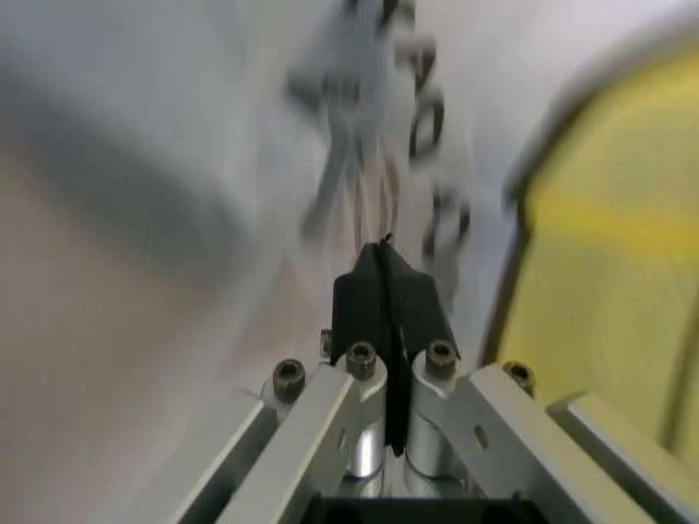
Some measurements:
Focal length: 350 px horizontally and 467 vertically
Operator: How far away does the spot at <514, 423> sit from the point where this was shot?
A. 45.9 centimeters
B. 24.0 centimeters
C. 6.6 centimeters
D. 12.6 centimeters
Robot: C
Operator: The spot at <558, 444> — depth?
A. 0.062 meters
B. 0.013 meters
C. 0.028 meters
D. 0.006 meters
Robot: A
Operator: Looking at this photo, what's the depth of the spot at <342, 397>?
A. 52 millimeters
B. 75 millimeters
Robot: B
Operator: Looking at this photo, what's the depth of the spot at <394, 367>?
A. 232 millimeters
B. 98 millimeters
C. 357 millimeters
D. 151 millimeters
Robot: B
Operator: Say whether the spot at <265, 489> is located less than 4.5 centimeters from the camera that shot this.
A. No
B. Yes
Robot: A
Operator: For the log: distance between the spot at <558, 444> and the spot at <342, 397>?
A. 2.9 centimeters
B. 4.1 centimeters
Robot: B
